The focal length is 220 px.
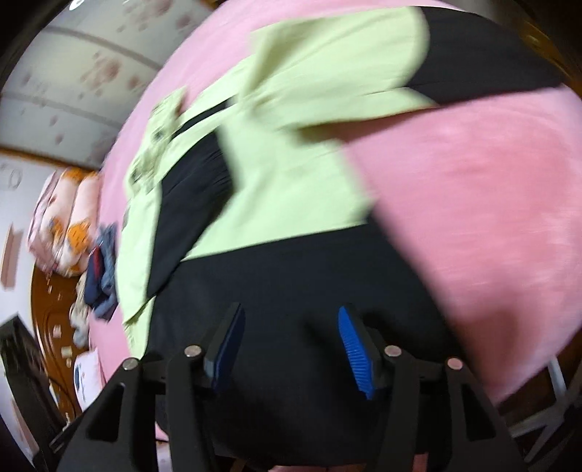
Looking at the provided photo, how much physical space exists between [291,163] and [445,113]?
0.475ft

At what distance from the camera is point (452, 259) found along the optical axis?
117 mm

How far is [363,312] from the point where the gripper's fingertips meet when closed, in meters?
0.050

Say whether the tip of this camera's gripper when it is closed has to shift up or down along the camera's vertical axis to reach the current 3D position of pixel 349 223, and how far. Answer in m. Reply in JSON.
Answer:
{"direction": "up", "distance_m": 0.056}

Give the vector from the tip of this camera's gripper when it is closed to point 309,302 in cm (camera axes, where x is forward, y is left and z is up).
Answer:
(3.7, -1.2, -0.3)

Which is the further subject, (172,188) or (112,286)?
(112,286)

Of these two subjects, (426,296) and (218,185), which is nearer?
(426,296)

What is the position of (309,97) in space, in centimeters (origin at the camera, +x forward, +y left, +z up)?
(16.3, -1.6, 13.4)

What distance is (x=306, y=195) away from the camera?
0.591ft

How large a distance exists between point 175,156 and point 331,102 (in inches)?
11.54

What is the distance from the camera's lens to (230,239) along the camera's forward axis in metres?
0.222

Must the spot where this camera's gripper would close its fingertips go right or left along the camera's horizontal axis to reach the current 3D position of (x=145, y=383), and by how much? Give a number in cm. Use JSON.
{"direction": "left", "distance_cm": 5.5}

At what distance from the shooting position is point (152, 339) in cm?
30.9

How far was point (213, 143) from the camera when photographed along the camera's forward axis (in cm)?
25.8

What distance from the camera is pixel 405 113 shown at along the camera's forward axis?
14.0 cm

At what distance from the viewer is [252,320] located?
0.189m

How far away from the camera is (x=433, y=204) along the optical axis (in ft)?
0.422

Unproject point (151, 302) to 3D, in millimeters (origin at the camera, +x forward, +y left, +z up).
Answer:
(319, 238, -91)

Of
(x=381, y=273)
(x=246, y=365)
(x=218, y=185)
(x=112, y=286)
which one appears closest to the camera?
(x=381, y=273)

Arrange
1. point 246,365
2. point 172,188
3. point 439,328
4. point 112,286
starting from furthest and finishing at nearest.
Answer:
1. point 112,286
2. point 172,188
3. point 246,365
4. point 439,328

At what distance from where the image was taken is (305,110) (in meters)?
0.167

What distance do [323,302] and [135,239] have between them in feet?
1.365

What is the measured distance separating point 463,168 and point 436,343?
0.400 feet

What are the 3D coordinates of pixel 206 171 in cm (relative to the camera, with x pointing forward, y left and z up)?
(25.6, 10.7, 9.9)

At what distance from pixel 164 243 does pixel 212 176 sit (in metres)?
0.136

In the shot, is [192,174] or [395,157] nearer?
[395,157]

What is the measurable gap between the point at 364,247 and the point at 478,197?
9.4 cm
